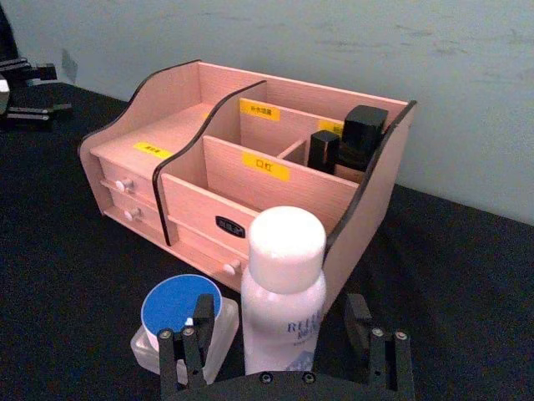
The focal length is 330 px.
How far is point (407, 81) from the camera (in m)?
0.385
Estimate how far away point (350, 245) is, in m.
0.268
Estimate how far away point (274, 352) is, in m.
0.171
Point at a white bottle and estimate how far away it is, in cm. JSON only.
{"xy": [282, 284], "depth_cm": 14.5}
